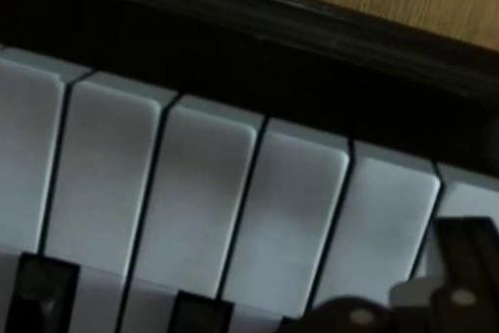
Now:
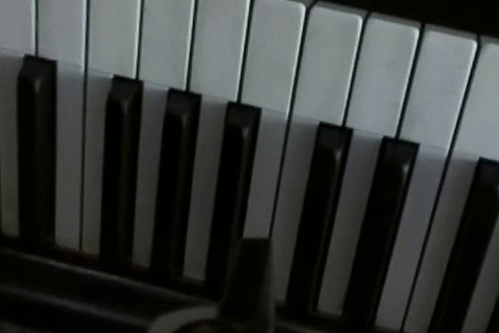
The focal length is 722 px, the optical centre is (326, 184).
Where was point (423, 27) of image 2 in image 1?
[353, 150]
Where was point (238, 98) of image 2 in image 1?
[40, 247]
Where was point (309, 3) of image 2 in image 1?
[169, 100]
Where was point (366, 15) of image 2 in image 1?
[263, 126]
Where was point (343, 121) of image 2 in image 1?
[217, 291]
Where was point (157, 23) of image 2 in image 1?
out of view
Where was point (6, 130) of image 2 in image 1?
out of view
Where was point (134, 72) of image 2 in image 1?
out of view
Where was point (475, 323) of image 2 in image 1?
out of view
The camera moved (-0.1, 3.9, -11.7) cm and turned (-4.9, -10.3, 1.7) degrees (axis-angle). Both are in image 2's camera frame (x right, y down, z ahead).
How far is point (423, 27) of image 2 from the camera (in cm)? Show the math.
Match in image 1: (353, 150)
Lens distortion: small
With the camera's turn undone = (353, 150) rotated by (4.9, 10.3, -1.7) degrees = (484, 83)
Shift in x = 484 - 423 = 61 px
Pixels from centre = 484 - 326 = 158 px
Depth = (focal length * move right - pixels from centre * move ahead) / shift = (722 * (-0.1) - 158 * (-11.7)) / 61 = (-72.2 - (-1848.6)) / 61 = 1776.4 / 61 = 29.1 cm
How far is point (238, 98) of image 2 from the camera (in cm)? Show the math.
Match in image 1: (40, 247)
Lens distortion: small
With the camera's turn undone = (40, 247) rotated by (4.9, 10.3, -1.7) degrees = (183, 189)
Shift in y = 189 - 98 = 91 px
Pixels from centre = 189 - 184 = 5 px
Depth = (focal length * move down - pixels from centre * move ahead) / shift = (722 * 3.9 - 5 * (-11.7)) / 91 = (2815.8 - (-58.5)) / 91 = 2874.3 / 91 = 31.6 cm
